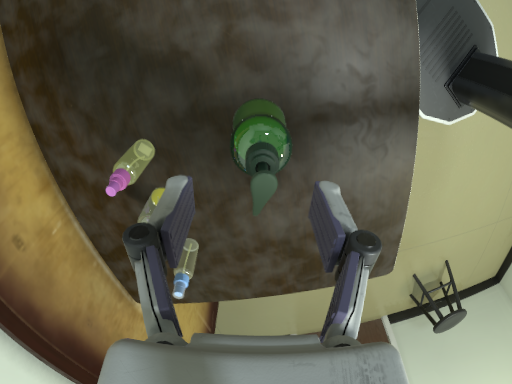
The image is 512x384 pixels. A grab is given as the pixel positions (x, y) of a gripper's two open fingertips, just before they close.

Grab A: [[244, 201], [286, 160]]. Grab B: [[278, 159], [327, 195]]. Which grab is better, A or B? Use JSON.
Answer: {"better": "A", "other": "finger_hits_object"}

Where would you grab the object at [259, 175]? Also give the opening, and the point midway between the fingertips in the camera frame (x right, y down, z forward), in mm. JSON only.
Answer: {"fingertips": [[238, 178], [287, 179]], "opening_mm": 43, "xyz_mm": [6, -11, 232]}

